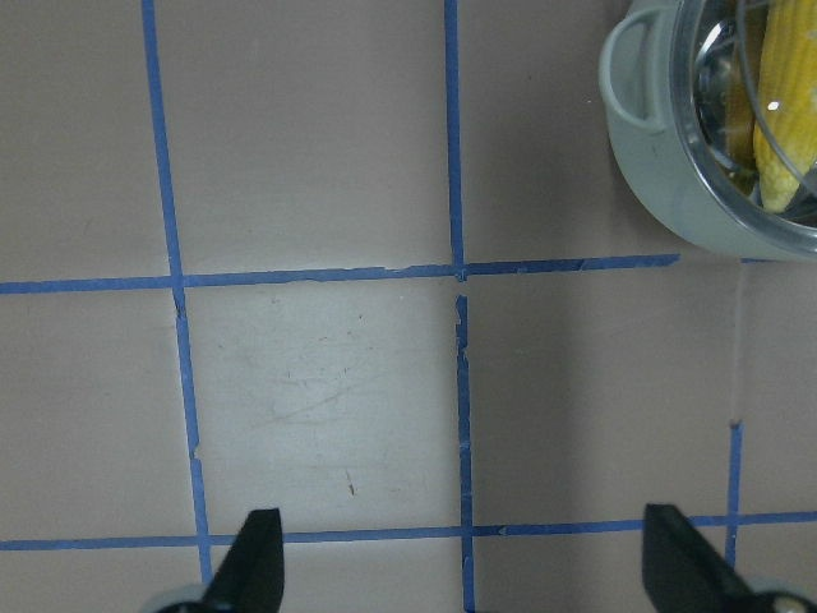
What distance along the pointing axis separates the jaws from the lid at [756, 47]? 281 mm
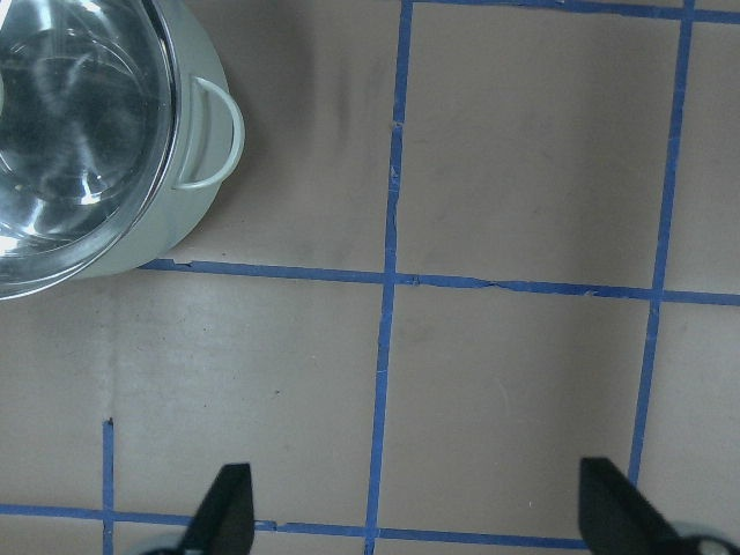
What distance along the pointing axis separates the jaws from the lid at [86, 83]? 257 mm
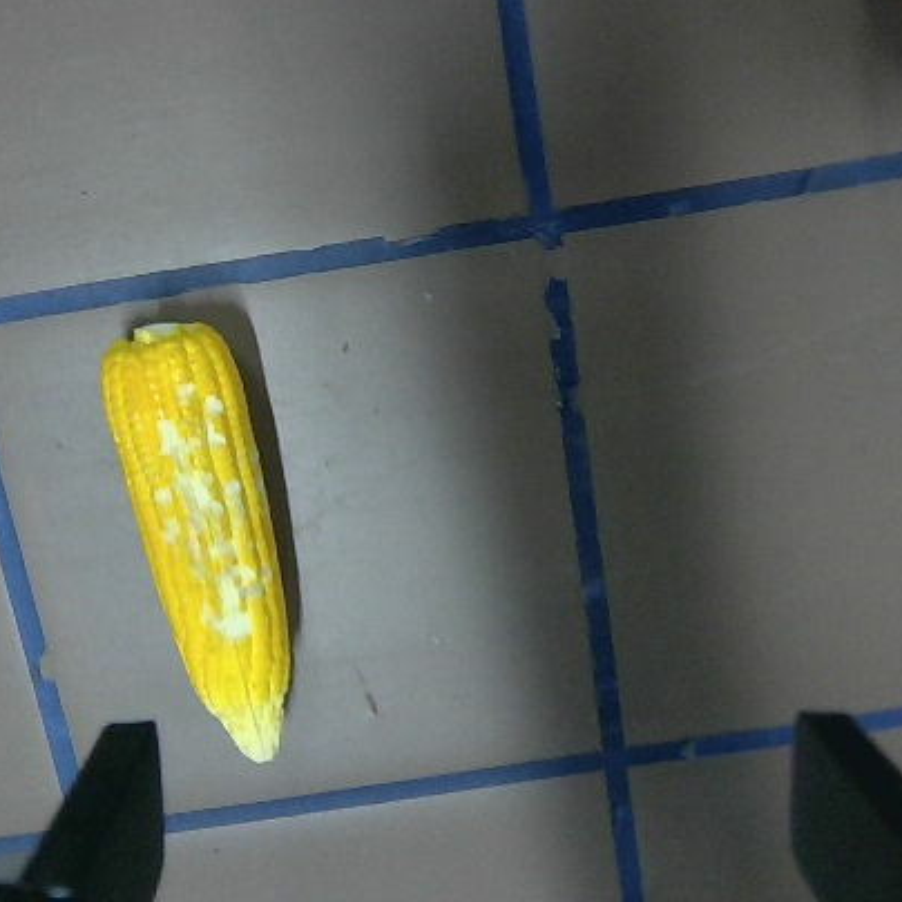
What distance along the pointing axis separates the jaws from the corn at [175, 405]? 211 mm
